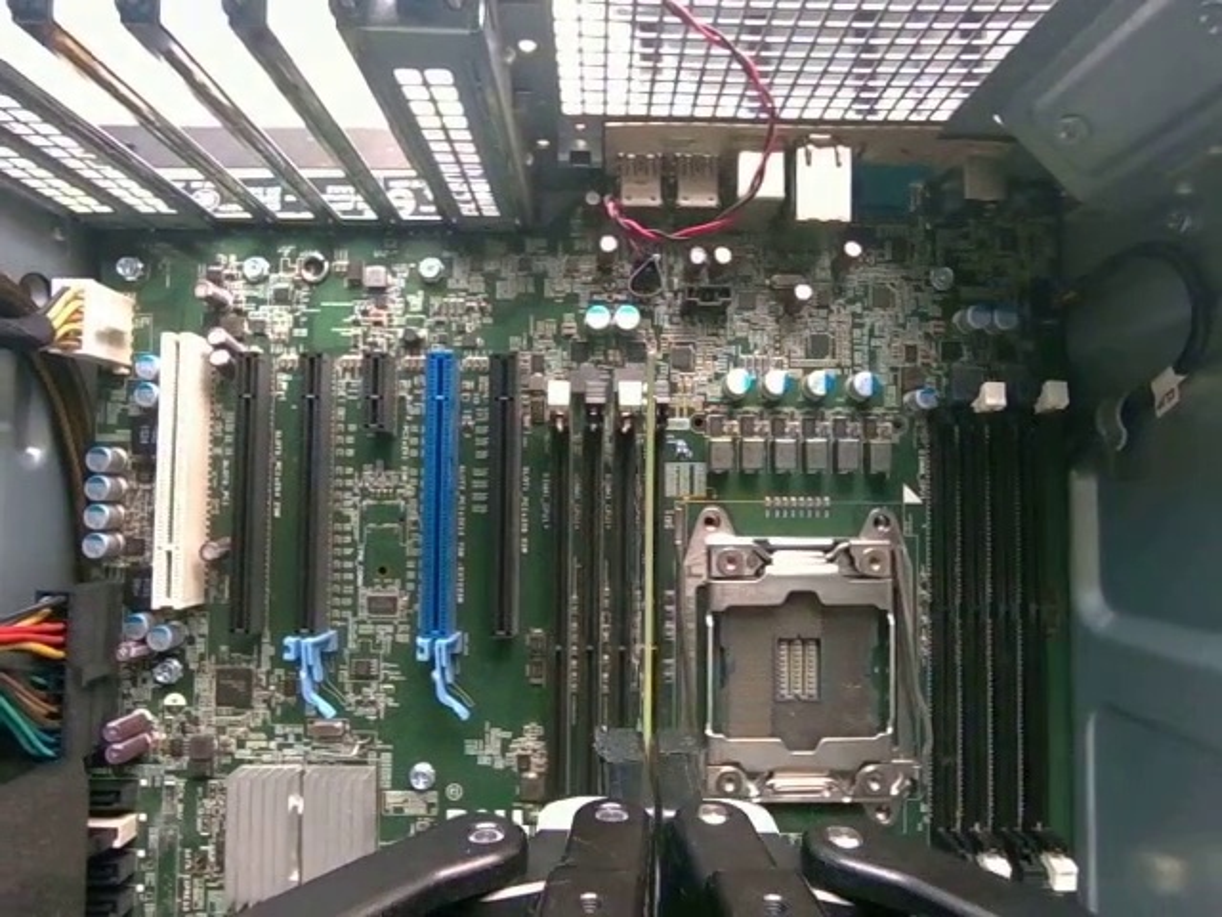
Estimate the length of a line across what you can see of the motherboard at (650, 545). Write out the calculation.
Real size ~ 30.8 cm
Opposite edges: (118, 579), (1054, 520)
Size in pixels = sqrt((1054 - 118)**2 + (579 - 520)**2) = 938 px
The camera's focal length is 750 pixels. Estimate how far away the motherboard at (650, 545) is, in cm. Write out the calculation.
Depth = focal length * real size / size in pixels = 750 * 30.8 / 938 = 24.6 cm
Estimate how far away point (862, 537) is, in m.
0.247
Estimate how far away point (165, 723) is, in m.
0.242
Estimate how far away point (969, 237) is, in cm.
25.5
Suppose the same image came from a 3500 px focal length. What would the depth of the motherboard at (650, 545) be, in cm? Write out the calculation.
Depth = focal length * real size / size in pixels = 3500 * 30.8 / 938 = 114.9 cm
